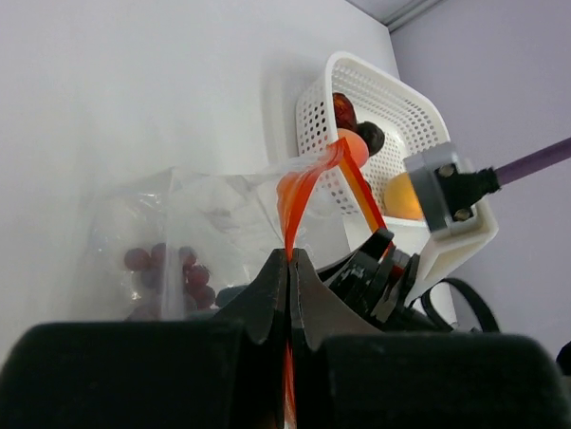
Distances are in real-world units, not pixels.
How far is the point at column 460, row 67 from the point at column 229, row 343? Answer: 86.6 cm
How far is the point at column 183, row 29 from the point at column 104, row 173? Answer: 20.9 cm
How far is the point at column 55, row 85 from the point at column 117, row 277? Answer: 17.4 cm
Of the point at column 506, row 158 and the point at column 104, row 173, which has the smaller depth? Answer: The point at column 104, row 173
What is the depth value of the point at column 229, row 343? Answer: 3.6 cm
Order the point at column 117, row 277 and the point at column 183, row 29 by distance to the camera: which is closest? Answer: The point at column 117, row 277
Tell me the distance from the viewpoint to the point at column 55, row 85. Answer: 31.7 cm
